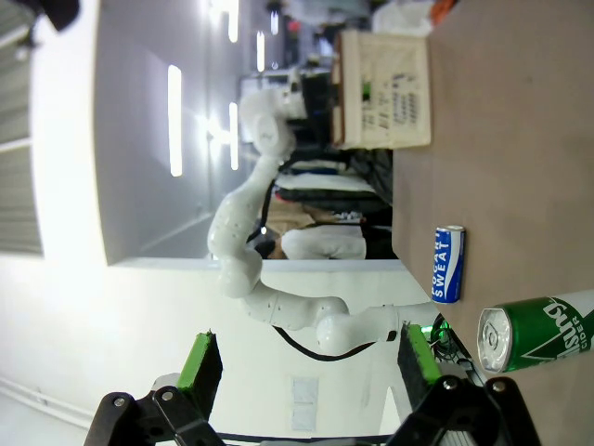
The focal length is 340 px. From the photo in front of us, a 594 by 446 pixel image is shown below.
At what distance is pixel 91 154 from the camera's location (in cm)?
174.5

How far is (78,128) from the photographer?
1.71 meters

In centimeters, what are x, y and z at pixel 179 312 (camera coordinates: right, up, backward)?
(-73.4, -50.1, -192.7)

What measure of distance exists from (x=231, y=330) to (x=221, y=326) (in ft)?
0.21

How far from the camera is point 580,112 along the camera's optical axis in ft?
0.74

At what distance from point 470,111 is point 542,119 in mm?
208

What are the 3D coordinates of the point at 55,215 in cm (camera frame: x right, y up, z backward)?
(-162.2, 9.9, -183.0)

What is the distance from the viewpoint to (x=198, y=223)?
3.38 m

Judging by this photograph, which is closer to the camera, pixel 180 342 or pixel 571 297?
pixel 571 297

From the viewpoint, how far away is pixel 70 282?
192.1 centimetres

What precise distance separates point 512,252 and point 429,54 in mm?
512

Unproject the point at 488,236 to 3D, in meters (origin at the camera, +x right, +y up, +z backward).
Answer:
(0.277, -0.009, -0.444)

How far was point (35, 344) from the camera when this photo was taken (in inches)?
80.93

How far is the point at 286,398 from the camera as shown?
6.695 ft

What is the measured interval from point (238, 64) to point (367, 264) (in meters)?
2.95

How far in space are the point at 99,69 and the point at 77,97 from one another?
0.744 feet

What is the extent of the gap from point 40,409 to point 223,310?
7.575 ft

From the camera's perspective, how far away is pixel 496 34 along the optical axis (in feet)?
1.19

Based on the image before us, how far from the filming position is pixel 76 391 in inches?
83.71

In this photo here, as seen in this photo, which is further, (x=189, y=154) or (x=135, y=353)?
(x=189, y=154)

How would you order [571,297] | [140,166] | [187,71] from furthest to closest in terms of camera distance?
1. [187,71]
2. [140,166]
3. [571,297]

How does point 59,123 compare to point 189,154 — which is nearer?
point 59,123

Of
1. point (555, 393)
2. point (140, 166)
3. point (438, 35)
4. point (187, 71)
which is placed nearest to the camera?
point (555, 393)
